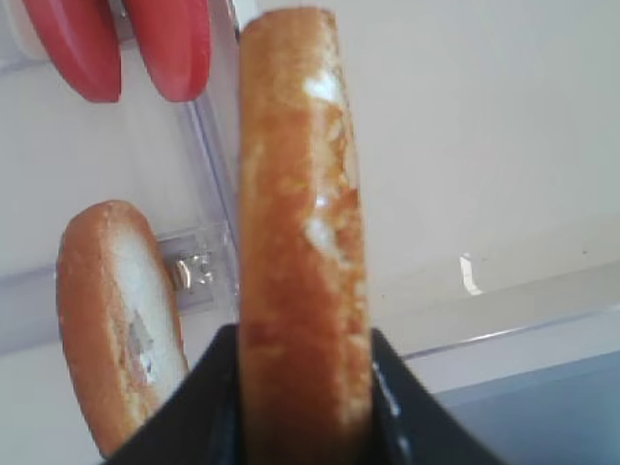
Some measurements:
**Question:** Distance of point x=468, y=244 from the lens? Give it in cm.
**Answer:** Measured from the camera, point x=468, y=244 is 30.1 centimetres away.

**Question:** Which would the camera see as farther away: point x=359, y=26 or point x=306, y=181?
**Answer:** Between point x=359, y=26 and point x=306, y=181, the more distant from the lens is point x=359, y=26.

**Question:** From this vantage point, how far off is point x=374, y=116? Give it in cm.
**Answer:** Measured from the camera, point x=374, y=116 is 28.0 centimetres away.

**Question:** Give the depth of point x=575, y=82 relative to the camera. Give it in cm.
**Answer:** From the lens, point x=575, y=82 is about 28.2 centimetres away.

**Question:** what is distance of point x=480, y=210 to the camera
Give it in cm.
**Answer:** The camera is separated from point x=480, y=210 by 29.6 centimetres.

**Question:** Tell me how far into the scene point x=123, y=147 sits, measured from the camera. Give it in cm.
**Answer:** Measured from the camera, point x=123, y=147 is 27.4 centimetres away.

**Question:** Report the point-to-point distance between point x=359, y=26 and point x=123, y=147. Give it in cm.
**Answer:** Taking depth into account, point x=359, y=26 and point x=123, y=147 are 10.9 centimetres apart.

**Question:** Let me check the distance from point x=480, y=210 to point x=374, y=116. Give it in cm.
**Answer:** The distance of point x=480, y=210 from point x=374, y=116 is about 6.4 centimetres.

